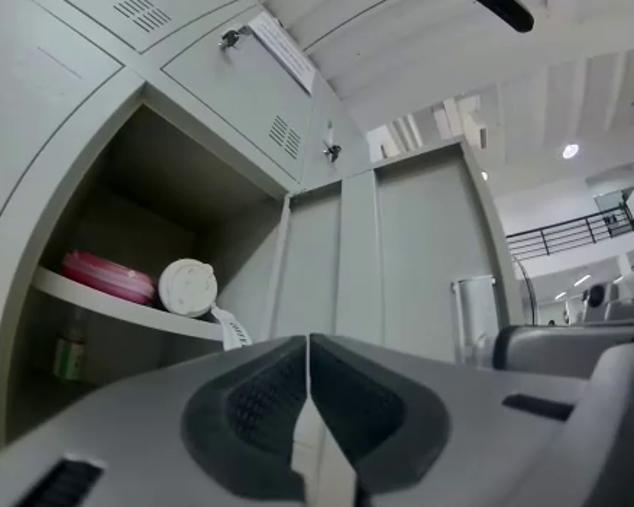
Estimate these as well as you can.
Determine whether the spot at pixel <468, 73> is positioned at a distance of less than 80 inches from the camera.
yes

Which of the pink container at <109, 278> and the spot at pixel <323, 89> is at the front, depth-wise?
the pink container at <109, 278>

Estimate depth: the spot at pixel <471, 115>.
roughly 150.7 inches

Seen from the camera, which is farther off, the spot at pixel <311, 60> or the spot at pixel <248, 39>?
the spot at pixel <311, 60>

